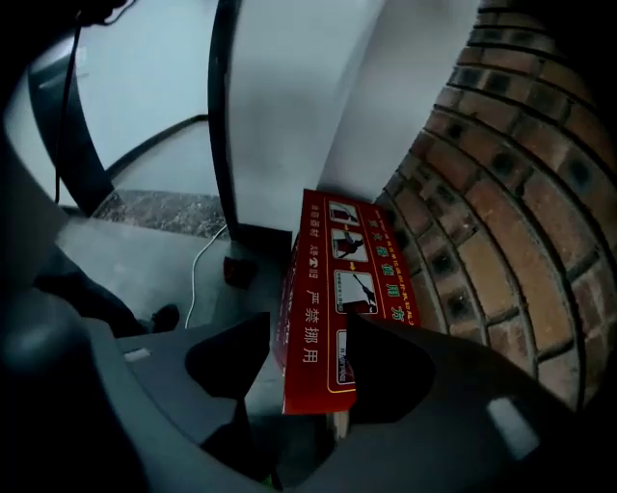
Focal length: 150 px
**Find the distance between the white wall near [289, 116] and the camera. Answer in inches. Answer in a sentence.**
In camera coordinates, the white wall near [289, 116] has a depth of 13.9 inches.

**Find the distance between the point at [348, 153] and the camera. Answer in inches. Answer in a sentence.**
In camera coordinates, the point at [348, 153] has a depth of 11.4 inches.

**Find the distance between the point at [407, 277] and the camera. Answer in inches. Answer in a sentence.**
In camera coordinates, the point at [407, 277] has a depth of 8.7 inches.

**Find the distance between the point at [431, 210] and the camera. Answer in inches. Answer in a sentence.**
In camera coordinates, the point at [431, 210] has a depth of 8.6 inches.

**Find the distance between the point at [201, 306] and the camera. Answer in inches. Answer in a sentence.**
In camera coordinates, the point at [201, 306] has a depth of 23.4 inches.

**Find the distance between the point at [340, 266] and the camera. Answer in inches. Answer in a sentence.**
In camera coordinates, the point at [340, 266] has a depth of 8.4 inches.

